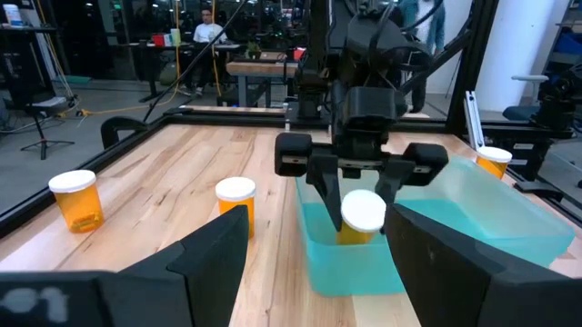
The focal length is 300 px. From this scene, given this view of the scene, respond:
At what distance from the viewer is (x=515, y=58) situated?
10.870 ft

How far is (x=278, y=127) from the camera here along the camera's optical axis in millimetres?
761

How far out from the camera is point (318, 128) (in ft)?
2.424

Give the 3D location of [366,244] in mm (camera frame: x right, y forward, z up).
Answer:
(61, 245, -65)

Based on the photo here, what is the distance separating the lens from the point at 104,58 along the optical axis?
385.7 cm

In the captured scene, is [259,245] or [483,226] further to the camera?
[483,226]

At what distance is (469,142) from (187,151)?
0.636 m

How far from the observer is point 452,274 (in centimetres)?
6.7

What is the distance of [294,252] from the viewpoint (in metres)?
0.344

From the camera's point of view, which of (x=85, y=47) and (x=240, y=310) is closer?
(x=240, y=310)

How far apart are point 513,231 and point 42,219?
60.2cm

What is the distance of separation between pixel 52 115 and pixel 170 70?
1442 mm

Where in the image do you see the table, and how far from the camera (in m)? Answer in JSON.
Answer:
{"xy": [264, 68], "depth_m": 1.685}

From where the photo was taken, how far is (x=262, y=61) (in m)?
1.785

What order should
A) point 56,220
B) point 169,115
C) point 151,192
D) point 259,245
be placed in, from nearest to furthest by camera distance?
point 259,245
point 56,220
point 151,192
point 169,115

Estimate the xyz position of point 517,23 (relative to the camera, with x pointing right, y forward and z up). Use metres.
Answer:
(2.464, 3.196, 1.577)

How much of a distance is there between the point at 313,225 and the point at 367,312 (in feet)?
0.455

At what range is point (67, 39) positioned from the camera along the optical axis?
373.9 cm
